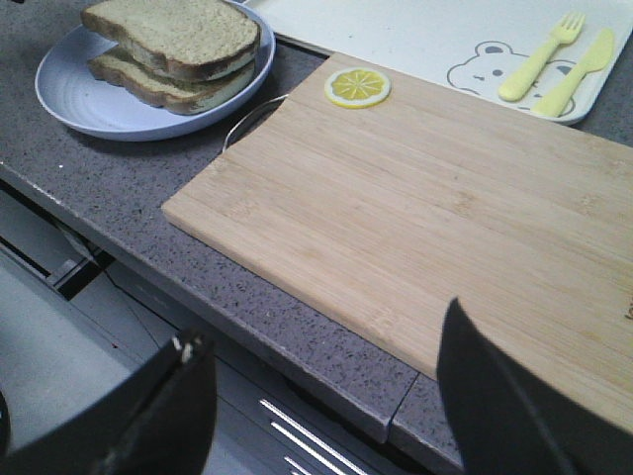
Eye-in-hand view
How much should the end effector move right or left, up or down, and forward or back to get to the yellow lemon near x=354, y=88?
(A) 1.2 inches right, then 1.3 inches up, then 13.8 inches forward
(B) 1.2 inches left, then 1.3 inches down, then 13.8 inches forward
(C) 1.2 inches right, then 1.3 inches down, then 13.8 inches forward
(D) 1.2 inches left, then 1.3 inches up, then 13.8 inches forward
A
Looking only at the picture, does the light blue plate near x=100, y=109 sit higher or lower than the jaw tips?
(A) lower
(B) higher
B
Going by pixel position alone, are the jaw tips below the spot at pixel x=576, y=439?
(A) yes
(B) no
B
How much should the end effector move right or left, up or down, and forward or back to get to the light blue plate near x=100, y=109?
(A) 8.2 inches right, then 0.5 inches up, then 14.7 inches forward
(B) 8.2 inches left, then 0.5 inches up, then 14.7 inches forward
B
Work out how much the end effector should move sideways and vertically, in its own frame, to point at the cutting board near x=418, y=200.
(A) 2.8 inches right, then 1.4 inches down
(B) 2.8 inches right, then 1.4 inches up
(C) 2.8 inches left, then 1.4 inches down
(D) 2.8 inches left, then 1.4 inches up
A
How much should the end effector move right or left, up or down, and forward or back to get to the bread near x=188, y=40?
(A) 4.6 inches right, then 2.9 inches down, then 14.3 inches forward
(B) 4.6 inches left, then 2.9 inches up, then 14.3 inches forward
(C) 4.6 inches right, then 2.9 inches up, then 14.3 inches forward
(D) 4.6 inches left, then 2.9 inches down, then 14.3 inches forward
B
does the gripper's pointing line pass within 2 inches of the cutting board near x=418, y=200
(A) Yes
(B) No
B
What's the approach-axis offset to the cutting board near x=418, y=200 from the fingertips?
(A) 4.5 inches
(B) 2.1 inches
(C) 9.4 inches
C
